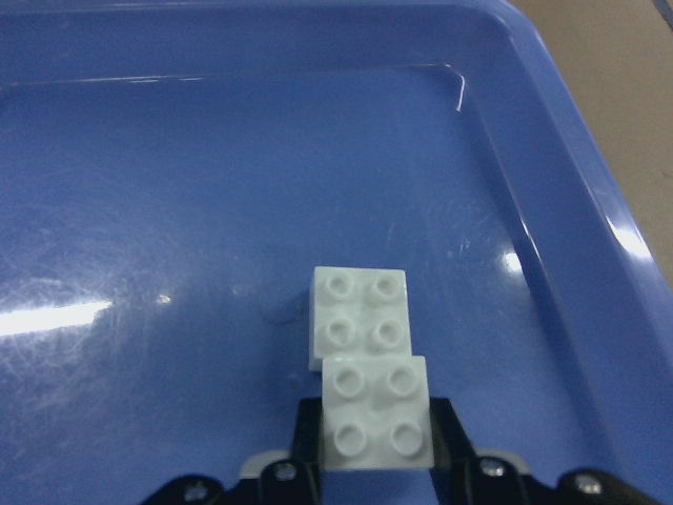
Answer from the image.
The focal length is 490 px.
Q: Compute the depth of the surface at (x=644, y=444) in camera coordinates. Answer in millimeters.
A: Somewhere near 162 mm.
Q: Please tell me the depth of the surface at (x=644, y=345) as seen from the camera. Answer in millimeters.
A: Approximately 163 mm.
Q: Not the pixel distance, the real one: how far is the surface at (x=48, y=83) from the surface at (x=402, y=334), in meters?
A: About 0.184 m apart.
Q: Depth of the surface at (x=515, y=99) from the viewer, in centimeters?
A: Close to 21.5 cm.
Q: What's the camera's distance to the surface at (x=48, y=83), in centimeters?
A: Maybe 20.9 cm.
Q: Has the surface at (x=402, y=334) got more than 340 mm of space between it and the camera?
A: No.
